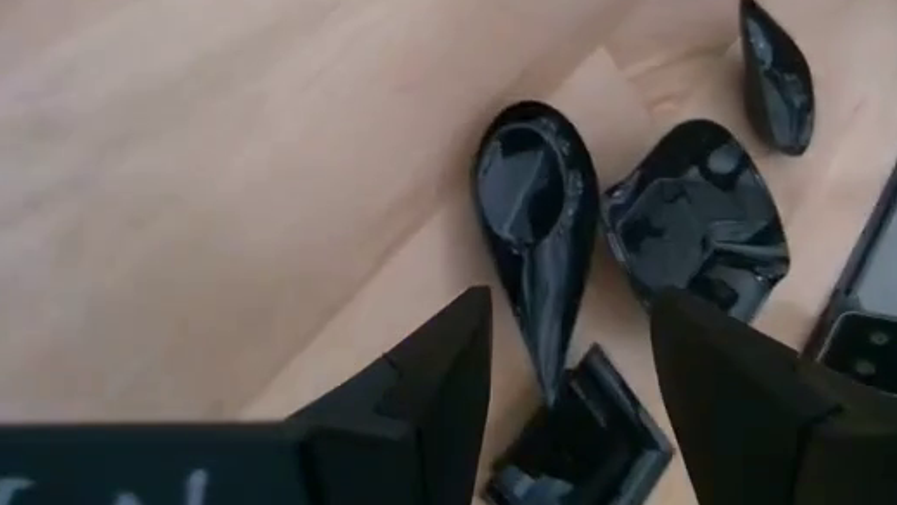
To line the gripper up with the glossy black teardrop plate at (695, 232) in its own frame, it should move 5.4 cm right and 2.2 cm down.
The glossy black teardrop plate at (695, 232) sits 11.6 cm from the gripper's fingertips.
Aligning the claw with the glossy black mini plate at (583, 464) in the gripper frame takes 1.1 cm right and 9.5 cm down.
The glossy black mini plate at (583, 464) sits 11.3 cm from the gripper's fingertips.
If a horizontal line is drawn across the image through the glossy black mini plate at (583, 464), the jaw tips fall above it.
